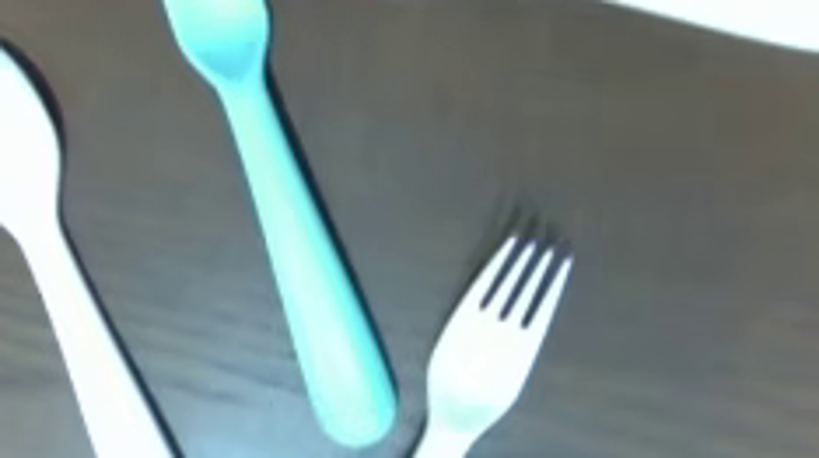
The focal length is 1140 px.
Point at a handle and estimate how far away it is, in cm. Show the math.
Pixel: (341, 354)
Edges: (248, 82), (368, 441)
Size in pixels = sqrt((368 - 248)**2 + (441 - 82)**2) = 379 px
Physical size ~ 10.3 cm
Depth = focal length * physical size / size in pixels = 1140 * 10.3 / 379 = 31.0 cm
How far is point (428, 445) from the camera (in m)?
0.315
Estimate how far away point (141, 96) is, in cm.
31.2
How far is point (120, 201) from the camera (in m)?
0.316
